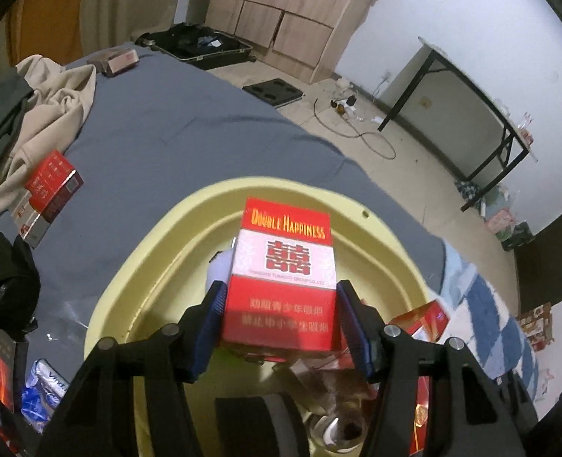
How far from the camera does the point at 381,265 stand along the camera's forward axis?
7.63 inches

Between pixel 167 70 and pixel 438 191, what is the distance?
1.494 m

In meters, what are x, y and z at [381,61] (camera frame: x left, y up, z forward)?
(-0.734, 1.215, 1.263)

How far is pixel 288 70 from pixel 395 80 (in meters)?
0.793

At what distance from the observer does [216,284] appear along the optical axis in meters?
0.104

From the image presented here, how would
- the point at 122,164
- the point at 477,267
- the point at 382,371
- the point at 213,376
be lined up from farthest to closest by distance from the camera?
the point at 477,267 → the point at 122,164 → the point at 213,376 → the point at 382,371

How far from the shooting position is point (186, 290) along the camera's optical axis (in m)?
0.153

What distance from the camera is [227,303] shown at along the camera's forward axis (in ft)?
0.327

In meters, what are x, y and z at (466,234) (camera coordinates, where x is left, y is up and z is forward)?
(-1.162, -0.041, 1.120)

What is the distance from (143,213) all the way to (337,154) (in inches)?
8.98

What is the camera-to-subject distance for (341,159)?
0.905 ft

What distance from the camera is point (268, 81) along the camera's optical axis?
114.9cm

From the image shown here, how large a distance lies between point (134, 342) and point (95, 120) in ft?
0.878

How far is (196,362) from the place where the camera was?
2.54 inches

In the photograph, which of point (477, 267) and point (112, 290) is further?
point (477, 267)

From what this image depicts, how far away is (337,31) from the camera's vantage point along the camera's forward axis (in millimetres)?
1022

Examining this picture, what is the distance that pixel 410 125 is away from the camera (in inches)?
57.71

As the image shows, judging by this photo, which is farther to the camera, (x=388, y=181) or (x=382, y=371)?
(x=388, y=181)

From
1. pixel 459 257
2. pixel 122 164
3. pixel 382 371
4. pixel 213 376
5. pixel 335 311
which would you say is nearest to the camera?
pixel 382 371

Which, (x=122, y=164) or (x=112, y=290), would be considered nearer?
(x=112, y=290)

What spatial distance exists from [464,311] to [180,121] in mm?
428

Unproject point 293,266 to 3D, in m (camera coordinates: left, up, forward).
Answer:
(-0.006, -0.019, 0.116)

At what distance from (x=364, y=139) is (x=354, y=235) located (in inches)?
46.68
